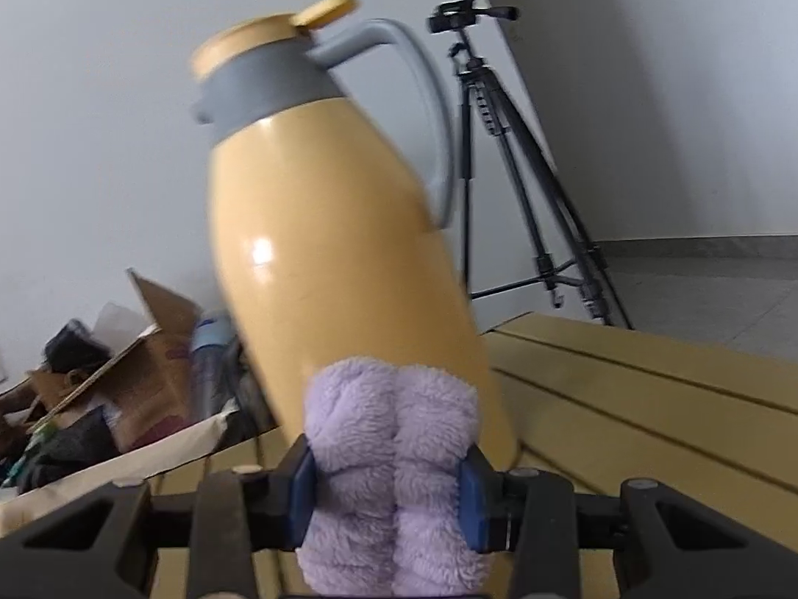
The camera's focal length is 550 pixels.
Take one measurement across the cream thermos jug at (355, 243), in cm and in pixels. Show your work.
Actual span ≈ 13.6 cm
Edges: (217, 272), (444, 226)
Span in pixels = √((444 − 217)² + (272 − 226)²) = 232 px
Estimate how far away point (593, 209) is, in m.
2.703
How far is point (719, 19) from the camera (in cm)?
154.6
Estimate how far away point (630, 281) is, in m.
2.296
